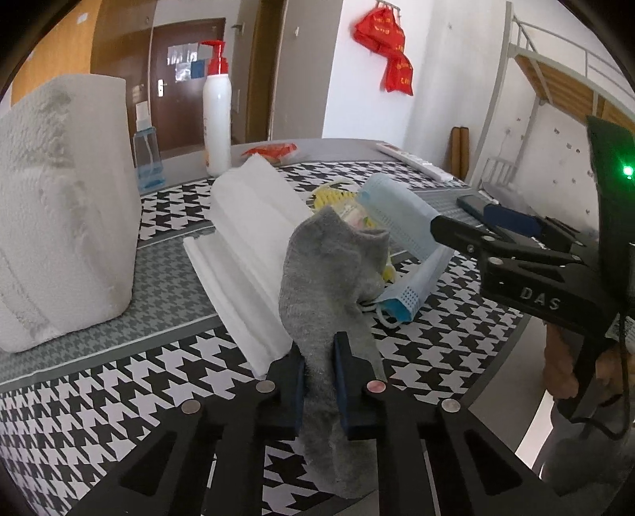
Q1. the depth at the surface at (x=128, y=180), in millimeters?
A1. 172 mm

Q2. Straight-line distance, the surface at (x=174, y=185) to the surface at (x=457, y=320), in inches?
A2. 14.3 in

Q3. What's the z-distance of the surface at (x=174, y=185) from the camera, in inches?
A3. 10.9 in

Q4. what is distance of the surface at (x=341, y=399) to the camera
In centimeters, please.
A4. 7.8 cm

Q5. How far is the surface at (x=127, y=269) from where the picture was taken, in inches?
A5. 5.6 in

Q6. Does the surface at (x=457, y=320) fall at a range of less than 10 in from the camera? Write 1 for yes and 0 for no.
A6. 1

